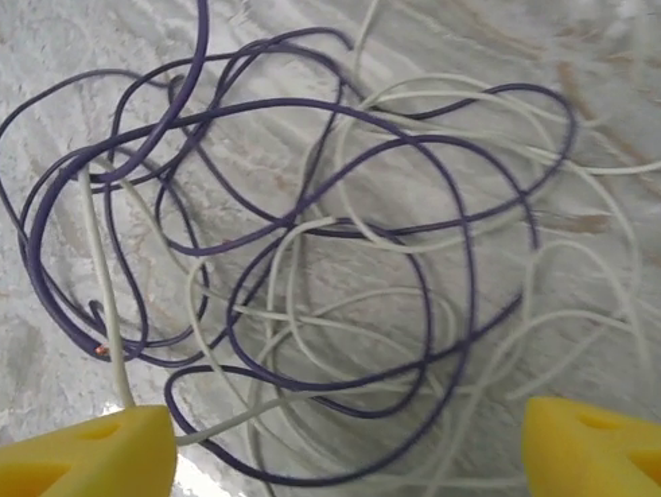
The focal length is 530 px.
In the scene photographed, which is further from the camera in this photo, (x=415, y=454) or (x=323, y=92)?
(x=323, y=92)

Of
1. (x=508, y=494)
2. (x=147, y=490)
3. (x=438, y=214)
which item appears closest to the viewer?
(x=147, y=490)

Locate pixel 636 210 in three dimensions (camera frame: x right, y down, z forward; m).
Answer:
(0.083, -0.010, 0.140)

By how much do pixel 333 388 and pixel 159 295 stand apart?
6.3 cm

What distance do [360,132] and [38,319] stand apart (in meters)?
0.12

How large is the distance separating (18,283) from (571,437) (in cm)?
17.5

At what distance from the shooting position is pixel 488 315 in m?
0.14

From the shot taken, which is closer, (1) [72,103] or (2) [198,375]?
(2) [198,375]

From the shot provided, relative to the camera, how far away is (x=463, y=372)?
0.462 ft

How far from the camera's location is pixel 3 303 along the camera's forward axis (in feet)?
0.59

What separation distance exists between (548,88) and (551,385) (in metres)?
0.09

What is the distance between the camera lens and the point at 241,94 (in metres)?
0.18

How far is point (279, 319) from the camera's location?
156 millimetres

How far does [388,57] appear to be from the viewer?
0.17 m

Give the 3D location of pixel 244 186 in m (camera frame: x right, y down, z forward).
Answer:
(-0.028, -0.020, 0.168)

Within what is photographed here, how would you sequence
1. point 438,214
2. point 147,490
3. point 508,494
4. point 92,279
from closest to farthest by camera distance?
point 147,490, point 508,494, point 438,214, point 92,279

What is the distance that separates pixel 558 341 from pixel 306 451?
74 millimetres

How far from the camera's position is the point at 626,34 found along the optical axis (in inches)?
5.96

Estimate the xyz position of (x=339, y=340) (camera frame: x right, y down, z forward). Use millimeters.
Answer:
(3, 26, 150)

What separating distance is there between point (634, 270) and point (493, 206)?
0.04 meters

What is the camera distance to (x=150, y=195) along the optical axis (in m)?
0.18

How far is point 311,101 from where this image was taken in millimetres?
169

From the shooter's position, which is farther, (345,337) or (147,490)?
(345,337)
